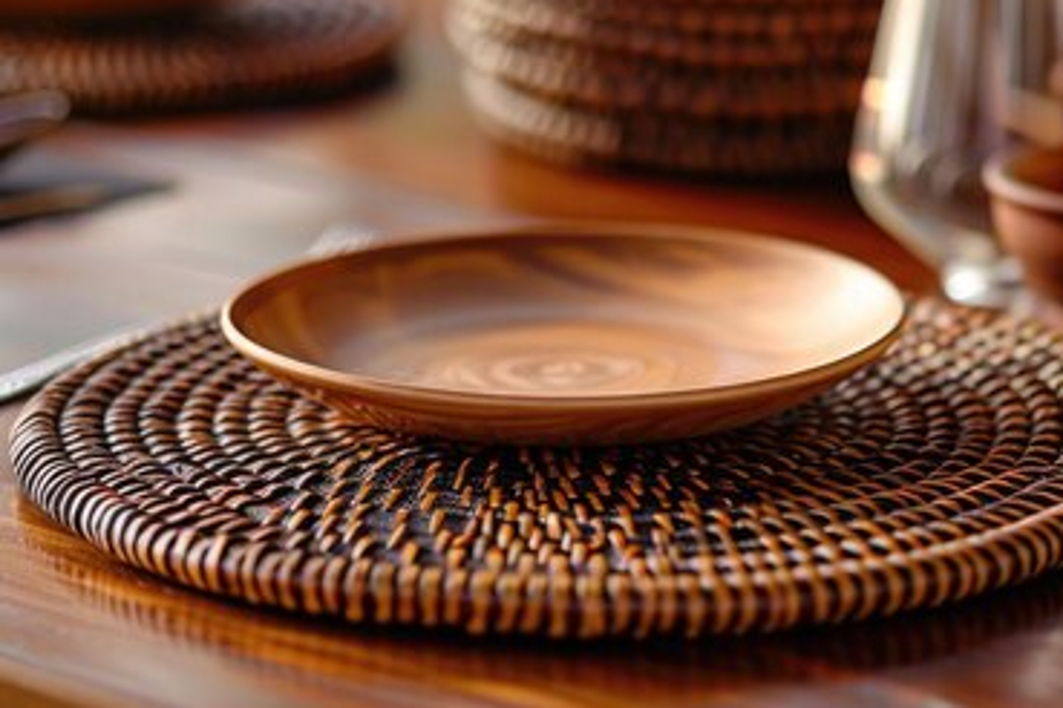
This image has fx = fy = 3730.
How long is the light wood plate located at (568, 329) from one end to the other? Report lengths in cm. 21.5 centimetres
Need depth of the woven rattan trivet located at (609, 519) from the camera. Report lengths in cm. 106.9 centimetres
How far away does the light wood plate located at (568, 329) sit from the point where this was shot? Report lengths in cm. 121.5 centimetres
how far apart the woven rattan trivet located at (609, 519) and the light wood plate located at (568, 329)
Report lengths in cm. 15.6 centimetres
